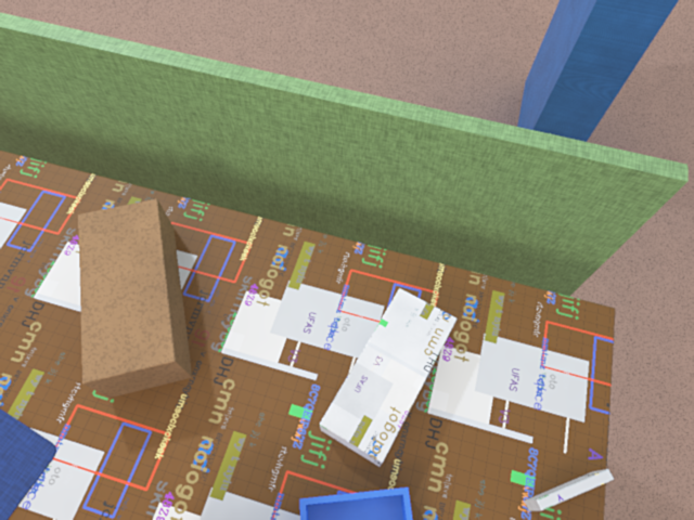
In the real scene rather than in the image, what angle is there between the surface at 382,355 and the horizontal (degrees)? 0
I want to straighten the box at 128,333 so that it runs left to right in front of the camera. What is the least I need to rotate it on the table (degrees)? 75
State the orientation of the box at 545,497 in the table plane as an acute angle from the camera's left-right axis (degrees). 20
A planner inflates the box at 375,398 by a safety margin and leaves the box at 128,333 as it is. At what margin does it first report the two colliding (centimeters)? 13.3
